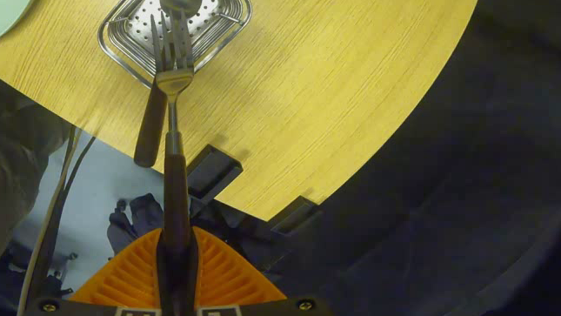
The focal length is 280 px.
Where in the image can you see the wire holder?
(138, 49)

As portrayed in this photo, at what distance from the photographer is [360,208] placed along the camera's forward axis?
0.508 metres

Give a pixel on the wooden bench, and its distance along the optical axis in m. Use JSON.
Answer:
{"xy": [295, 84], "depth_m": 0.323}

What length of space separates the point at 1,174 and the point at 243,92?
1.371 feet

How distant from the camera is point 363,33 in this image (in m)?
0.316

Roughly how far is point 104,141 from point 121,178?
39.36 inches

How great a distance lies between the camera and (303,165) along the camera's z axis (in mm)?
399

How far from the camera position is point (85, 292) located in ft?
0.233

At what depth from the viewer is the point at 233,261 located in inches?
4.42

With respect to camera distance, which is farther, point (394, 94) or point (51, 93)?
point (394, 94)

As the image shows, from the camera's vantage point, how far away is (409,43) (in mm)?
348

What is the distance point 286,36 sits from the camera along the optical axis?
0.941ft

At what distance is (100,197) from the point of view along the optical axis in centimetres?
117.1

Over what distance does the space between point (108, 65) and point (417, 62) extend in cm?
41.5

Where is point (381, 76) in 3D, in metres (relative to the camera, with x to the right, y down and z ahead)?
(0.144, -0.116, 0.358)

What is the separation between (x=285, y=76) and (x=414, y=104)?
0.764 feet

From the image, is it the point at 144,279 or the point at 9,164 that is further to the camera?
the point at 9,164

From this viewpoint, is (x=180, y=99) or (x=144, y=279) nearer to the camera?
(x=144, y=279)

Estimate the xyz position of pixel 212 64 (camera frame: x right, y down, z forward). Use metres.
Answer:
(-0.068, -0.112, 0.279)
